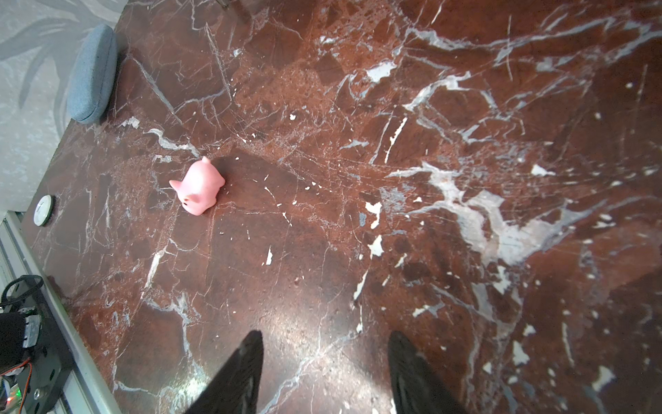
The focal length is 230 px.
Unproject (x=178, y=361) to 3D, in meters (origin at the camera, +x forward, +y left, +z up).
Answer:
(0.197, 0.121, -0.121)

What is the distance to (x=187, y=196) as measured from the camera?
19.9 cm

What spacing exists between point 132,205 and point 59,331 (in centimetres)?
16.8

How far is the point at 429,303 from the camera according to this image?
13.2cm

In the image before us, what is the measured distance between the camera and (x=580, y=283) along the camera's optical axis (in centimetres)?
10.9

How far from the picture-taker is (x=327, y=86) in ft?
0.65

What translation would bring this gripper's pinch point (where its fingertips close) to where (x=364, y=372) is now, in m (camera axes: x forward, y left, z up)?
(0.043, -0.026, -0.040)

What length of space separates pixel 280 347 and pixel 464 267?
0.13 metres

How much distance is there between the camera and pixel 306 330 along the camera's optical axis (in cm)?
15.8

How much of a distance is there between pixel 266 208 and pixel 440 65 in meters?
0.16

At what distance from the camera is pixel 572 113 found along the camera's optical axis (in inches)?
4.88

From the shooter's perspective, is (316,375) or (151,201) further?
(151,201)

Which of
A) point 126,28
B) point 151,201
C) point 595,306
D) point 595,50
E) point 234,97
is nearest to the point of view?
point 595,306

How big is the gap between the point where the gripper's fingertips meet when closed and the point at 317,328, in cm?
6.5

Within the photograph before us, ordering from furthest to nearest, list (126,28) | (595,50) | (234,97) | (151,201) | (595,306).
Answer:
(126,28) → (151,201) → (234,97) → (595,50) → (595,306)

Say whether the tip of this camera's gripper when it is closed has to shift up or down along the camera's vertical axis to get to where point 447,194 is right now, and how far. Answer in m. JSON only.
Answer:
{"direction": "up", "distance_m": 0.058}

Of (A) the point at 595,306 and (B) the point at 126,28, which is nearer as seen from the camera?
(A) the point at 595,306

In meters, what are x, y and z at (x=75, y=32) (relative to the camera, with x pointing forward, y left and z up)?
(0.455, 0.479, 0.321)

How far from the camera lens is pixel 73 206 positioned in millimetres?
344

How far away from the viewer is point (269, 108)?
21.9 centimetres

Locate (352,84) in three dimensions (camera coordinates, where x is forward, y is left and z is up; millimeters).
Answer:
(186, -24, 92)

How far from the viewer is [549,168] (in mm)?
123

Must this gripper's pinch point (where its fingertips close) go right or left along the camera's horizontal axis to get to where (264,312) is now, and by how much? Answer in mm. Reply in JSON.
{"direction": "left", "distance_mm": 41}

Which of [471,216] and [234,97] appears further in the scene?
[234,97]

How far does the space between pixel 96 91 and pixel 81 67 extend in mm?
47

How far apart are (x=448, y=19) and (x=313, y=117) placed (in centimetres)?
11.4

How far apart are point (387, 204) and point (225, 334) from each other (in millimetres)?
155
